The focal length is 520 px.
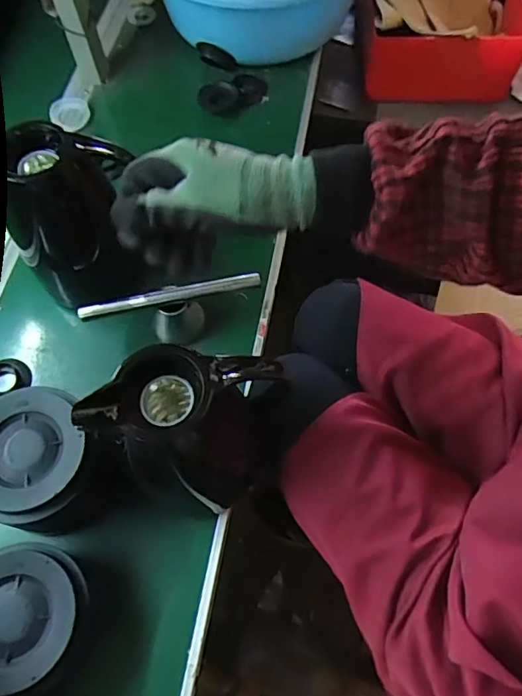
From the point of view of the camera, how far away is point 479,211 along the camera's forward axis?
0.332 metres

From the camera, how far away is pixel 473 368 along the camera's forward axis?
21.97 inches

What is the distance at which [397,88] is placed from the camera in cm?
109.9

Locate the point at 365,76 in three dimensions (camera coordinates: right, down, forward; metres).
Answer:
(0.213, -0.550, 1.059)

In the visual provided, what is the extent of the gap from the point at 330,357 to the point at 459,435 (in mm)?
160

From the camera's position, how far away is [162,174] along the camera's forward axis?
0.358m

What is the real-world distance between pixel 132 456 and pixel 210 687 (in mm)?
556

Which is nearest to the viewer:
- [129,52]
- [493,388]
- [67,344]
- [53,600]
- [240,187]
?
[240,187]

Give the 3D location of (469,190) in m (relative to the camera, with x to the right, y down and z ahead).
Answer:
(0.131, -0.099, 0.328)

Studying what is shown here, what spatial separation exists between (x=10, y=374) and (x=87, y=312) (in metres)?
0.120

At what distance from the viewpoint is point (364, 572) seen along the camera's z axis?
493mm

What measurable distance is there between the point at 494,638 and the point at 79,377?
471mm

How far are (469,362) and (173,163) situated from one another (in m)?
0.380

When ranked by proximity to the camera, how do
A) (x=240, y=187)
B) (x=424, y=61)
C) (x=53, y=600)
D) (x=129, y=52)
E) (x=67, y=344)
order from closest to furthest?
(x=240, y=187) < (x=53, y=600) < (x=67, y=344) < (x=129, y=52) < (x=424, y=61)

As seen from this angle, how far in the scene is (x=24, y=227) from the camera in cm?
52.8

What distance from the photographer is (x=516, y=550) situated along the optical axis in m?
0.410

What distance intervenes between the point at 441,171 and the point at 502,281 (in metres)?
0.103

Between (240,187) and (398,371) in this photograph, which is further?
(398,371)

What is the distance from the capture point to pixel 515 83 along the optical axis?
1.132 meters

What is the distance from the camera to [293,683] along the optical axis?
1169 millimetres

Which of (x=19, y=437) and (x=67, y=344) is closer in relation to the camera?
(x=19, y=437)

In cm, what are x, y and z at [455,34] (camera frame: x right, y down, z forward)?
(34.8, -56.1, 93.5)
